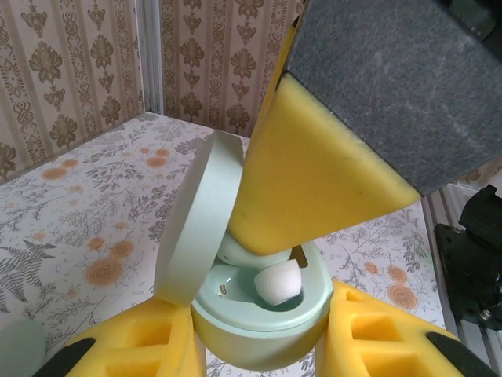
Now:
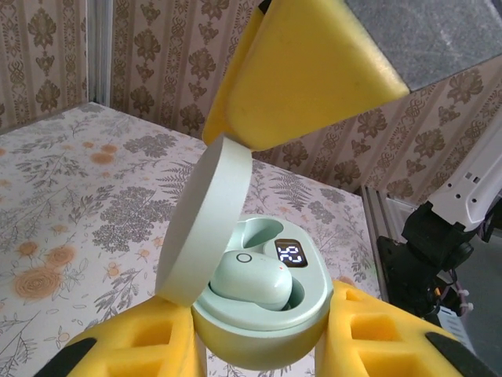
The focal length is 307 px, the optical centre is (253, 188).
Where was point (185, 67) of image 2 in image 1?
[228, 69]
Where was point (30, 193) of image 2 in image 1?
[98, 196]
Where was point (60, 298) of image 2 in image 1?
[121, 285]
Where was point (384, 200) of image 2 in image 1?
[445, 186]
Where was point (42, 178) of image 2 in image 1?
[107, 183]
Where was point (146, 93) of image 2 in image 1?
[194, 98]
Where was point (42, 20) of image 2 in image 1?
[101, 45]
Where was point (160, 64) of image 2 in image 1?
[204, 69]
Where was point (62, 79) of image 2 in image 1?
[121, 94]
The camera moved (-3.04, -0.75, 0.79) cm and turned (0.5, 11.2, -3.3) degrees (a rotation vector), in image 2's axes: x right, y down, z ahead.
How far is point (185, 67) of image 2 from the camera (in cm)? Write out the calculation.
Same point in image 1: (228, 69)
Lens distortion: small
Corrected for the turn = (228, 69) rotated by (-0.5, -11.2, 3.3) degrees = (173, 65)
Parallax in x = 173 − 185 = -12 px
Pixels from centre = 173 − 253 = -80 px
Depth = (focal length × move right − pixels from centre × move ahead) / parallax = (307 × (-3.04) − (-80) × 0.79) / (-12) = (-933.28 − (-63.2)) / (-12) = -870.08 / (-12) = 72.5 cm
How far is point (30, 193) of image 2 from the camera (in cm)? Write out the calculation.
Same point in image 1: (98, 196)
Lens distortion: small
Corrected for the turn = (98, 196) rotated by (-0.5, -11.2, 3.3) degrees = (13, 188)
Parallax in x = 13 − 30 = -17 px
Pixels from centre = 13 − 253 = -240 px
Depth = (focal length × move right − pixels from centre × move ahead) / parallax = (307 × (-3.04) − (-240) × 0.79) / (-17) = (-933.28 − (-189.6)) / (-17) = -743.68 / (-17) = 43.7 cm
